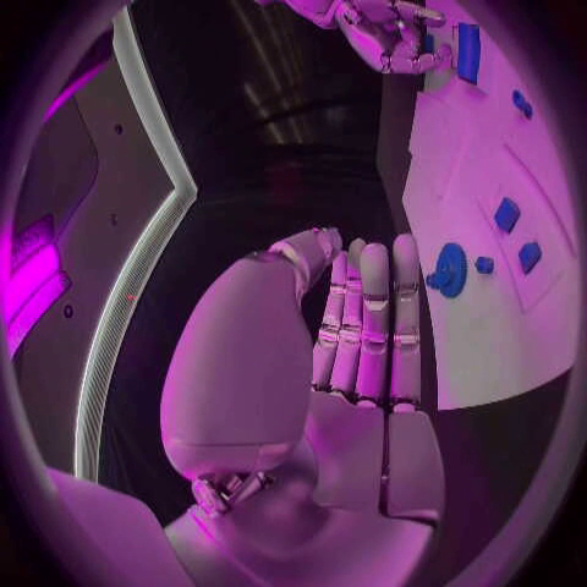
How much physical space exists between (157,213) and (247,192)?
938 mm

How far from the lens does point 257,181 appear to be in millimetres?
1294

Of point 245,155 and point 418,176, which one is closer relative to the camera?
point 418,176

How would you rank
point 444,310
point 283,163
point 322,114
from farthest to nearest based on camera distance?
point 283,163 → point 322,114 → point 444,310

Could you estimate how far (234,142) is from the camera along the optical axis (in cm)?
112.9

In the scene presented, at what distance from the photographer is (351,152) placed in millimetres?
906

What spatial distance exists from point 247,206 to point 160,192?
3.337ft

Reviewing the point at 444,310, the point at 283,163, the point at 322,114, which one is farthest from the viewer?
the point at 283,163

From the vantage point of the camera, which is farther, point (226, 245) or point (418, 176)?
point (226, 245)

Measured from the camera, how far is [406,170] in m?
0.296

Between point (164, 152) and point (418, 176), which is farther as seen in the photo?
point (164, 152)

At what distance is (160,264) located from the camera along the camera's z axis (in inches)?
47.38

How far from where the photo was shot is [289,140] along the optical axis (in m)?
1.000

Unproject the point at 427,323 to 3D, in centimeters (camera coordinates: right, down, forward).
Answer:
(24.8, 4.7, 25.4)

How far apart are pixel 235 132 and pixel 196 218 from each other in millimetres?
707

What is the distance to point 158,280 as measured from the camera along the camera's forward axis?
1.122m

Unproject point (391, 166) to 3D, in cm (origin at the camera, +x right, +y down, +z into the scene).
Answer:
(27.7, -29.2, 38.2)

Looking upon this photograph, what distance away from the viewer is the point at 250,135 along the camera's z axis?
1.052 m

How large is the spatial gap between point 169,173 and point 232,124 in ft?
2.814

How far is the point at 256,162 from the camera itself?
1199 millimetres

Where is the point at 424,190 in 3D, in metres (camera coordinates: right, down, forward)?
(0.237, -0.151, 0.229)

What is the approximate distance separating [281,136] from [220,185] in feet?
2.670

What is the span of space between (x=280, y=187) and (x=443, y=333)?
1.238 metres
